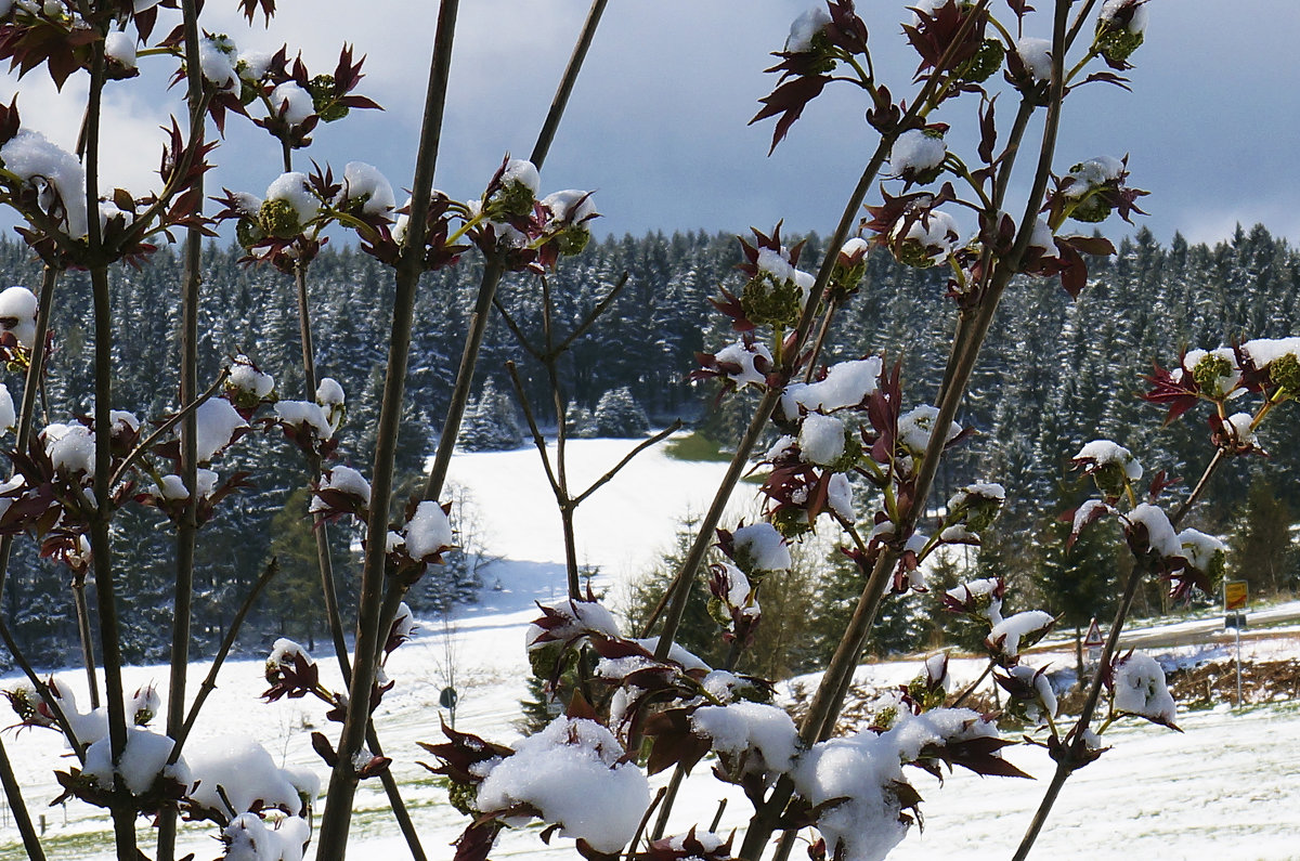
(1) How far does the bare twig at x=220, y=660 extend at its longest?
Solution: It's 11.1 cm long.
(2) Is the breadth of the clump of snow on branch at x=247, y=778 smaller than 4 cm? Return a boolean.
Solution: false
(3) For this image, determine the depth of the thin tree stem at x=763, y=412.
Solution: 64.0 cm or so.
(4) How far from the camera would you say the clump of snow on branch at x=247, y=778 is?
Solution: Maybe 77.7 cm.
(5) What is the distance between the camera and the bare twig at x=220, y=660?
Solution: The camera is 70.0 cm from the bare twig at x=220, y=660.
